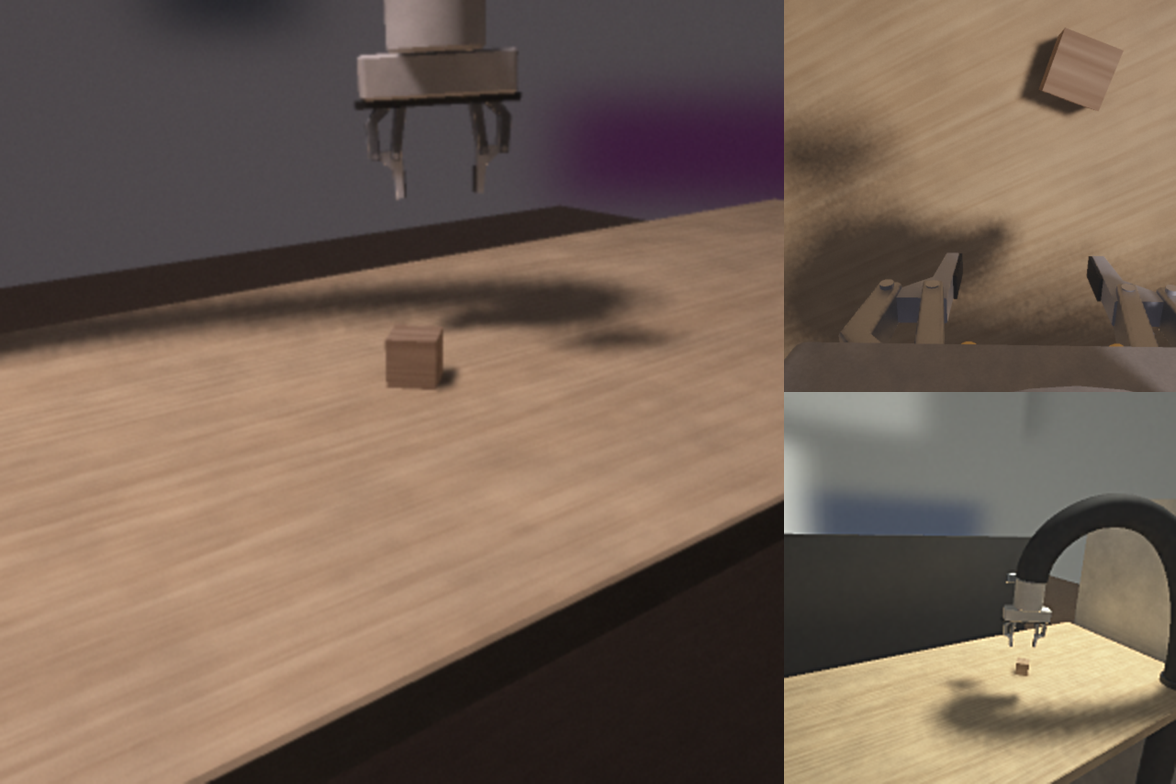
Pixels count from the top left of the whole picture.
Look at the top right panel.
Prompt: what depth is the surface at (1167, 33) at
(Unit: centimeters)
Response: 22.6 cm.

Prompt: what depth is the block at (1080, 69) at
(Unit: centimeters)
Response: 20.5 cm.

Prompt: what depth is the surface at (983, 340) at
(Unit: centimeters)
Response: 30.3 cm.

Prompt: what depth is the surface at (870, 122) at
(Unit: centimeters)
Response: 26.0 cm.

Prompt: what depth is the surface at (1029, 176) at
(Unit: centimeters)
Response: 26.1 cm.

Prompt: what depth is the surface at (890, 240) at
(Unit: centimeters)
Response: 28.5 cm.

